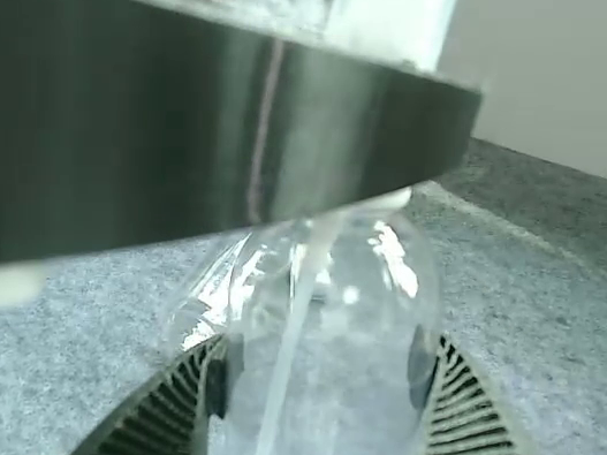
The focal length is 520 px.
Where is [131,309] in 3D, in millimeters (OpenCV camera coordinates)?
(-92, 44, 280)

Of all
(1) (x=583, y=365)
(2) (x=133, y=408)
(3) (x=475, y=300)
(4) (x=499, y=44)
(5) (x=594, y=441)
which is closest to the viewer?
(2) (x=133, y=408)

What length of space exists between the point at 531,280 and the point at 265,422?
0.811 ft

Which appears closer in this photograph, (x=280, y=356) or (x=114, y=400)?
(x=280, y=356)

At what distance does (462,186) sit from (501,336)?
0.514 ft

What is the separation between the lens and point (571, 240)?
1.143 feet

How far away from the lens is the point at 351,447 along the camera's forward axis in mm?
113

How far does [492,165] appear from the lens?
1.407 ft

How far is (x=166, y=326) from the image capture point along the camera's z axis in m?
0.271

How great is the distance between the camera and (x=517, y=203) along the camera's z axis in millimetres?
384

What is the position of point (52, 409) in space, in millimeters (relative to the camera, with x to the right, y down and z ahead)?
(-110, 80, 228)

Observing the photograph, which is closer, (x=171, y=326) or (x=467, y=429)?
(x=467, y=429)

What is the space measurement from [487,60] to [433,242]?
0.623ft

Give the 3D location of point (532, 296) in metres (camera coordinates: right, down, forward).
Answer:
(0.133, 0.040, 0.301)

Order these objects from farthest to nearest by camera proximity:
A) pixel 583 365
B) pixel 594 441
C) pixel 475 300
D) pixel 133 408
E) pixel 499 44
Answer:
pixel 499 44 > pixel 475 300 > pixel 583 365 > pixel 594 441 > pixel 133 408

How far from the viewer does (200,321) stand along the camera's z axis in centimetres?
27.4

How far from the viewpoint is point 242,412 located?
0.113 m

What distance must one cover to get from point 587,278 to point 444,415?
26.2 cm

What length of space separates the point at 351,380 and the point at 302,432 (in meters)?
0.018

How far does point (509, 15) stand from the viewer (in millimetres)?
412

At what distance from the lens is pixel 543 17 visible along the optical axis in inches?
15.65

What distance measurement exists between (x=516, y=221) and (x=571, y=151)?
0.360 feet
